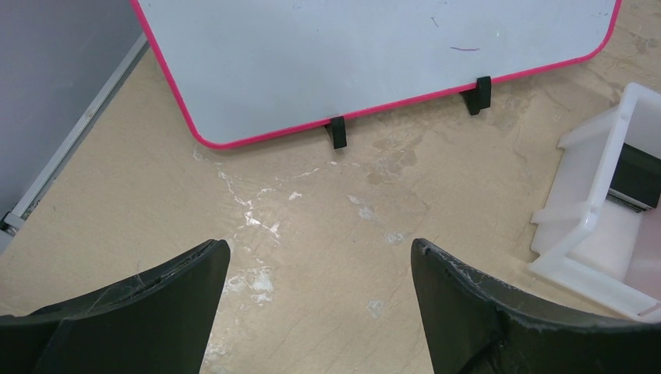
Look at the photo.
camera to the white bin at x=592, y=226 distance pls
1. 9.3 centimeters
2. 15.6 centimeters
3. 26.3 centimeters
3
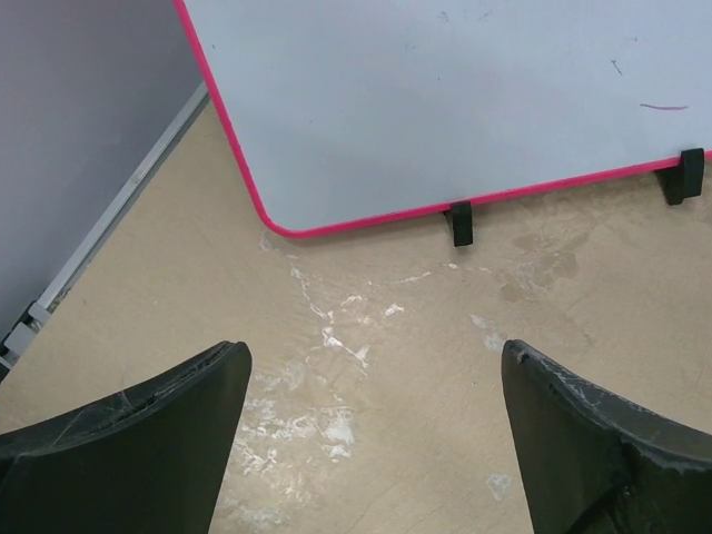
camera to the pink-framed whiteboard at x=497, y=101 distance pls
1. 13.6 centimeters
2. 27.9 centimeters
2
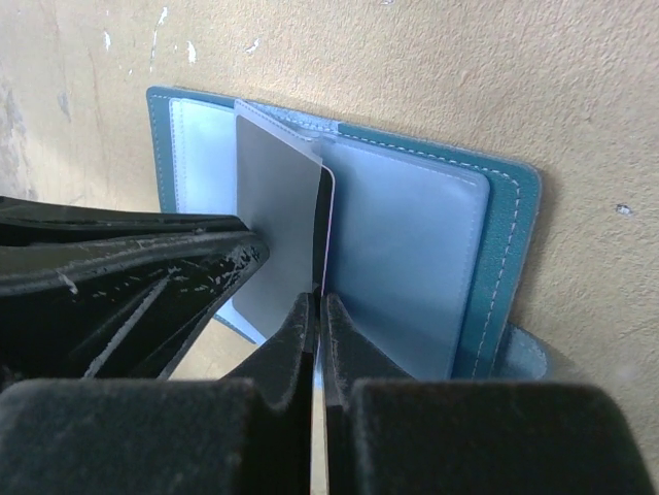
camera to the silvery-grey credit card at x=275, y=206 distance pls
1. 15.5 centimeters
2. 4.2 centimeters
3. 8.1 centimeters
1
